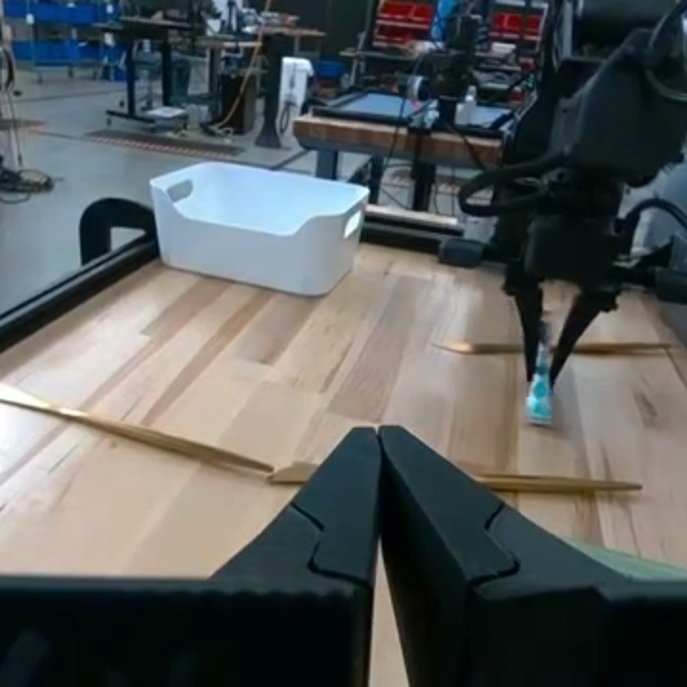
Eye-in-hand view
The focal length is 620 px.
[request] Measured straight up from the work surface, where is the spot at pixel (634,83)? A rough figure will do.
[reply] 8 inches
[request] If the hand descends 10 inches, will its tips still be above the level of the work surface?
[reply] no
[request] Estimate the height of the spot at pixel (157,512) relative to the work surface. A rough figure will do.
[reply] 0 inches
